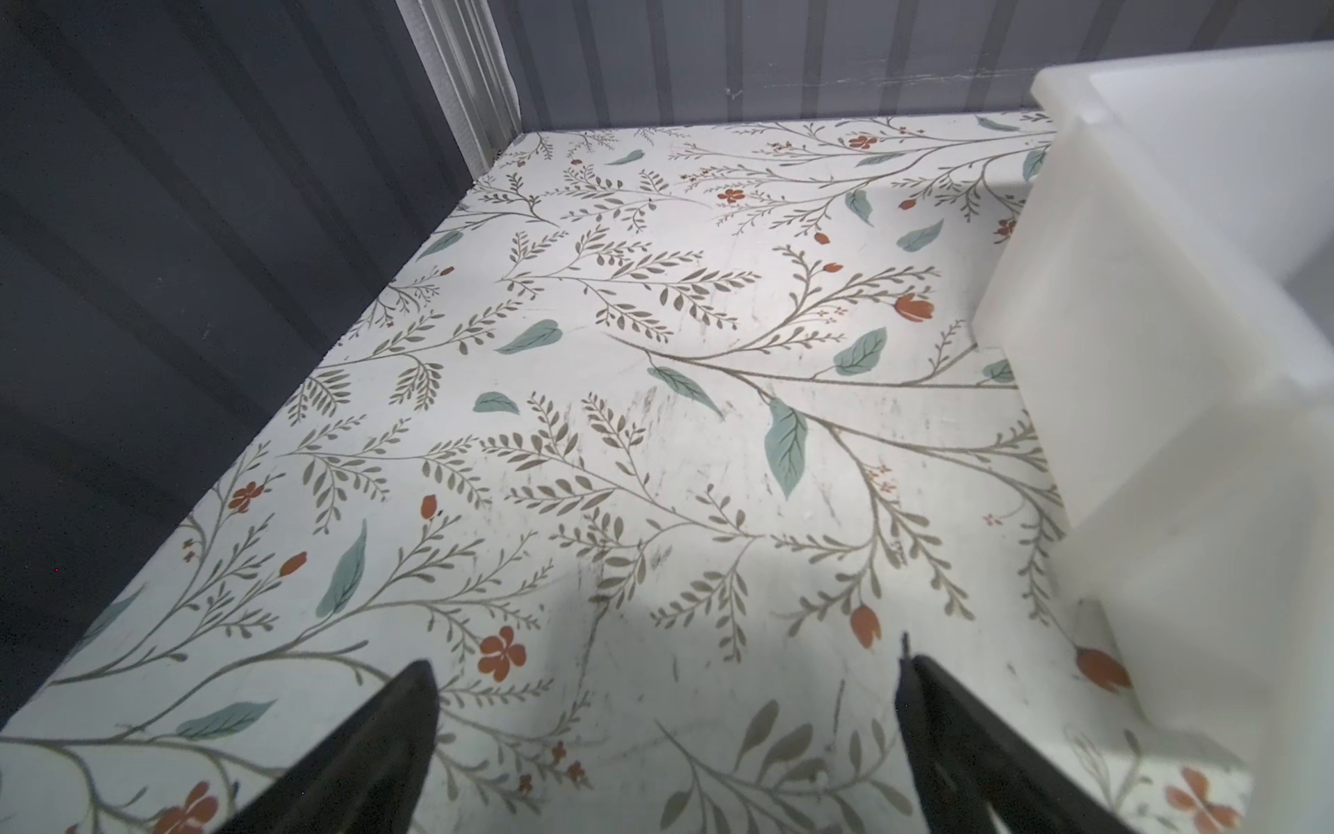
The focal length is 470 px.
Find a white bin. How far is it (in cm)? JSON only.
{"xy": [1155, 362], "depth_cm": 10.4}
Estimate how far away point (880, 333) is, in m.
0.193
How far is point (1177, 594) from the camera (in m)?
0.095
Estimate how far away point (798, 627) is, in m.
0.134
